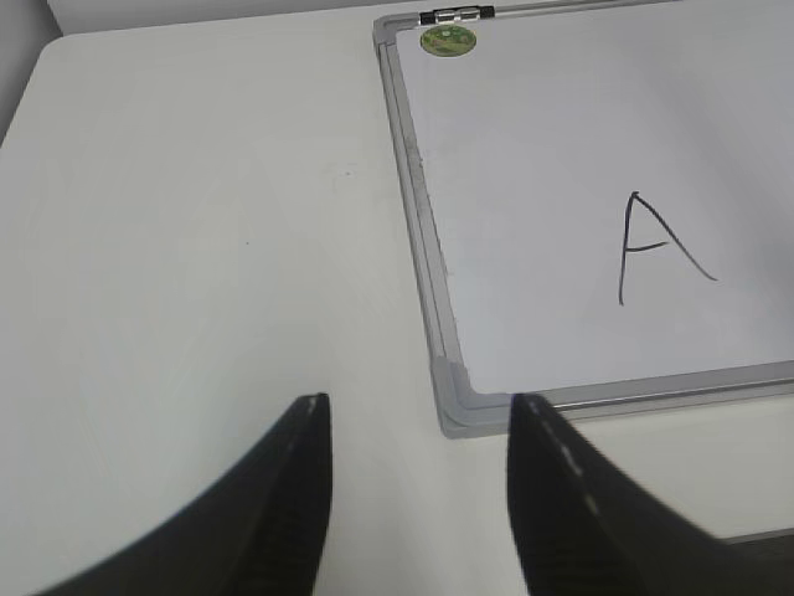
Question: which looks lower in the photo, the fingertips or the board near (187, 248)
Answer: The fingertips.

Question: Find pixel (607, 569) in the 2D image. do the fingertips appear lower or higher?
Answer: Higher.

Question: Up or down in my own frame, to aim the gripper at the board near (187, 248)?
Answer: Down.

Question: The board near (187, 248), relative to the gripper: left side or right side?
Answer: Left.

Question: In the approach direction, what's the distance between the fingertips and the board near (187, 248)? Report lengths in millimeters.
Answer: Approx. 333 mm.

